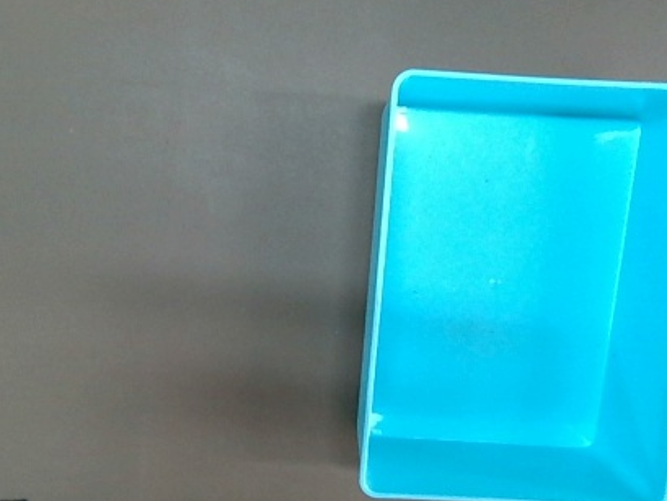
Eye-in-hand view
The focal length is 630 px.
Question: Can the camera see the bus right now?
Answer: no

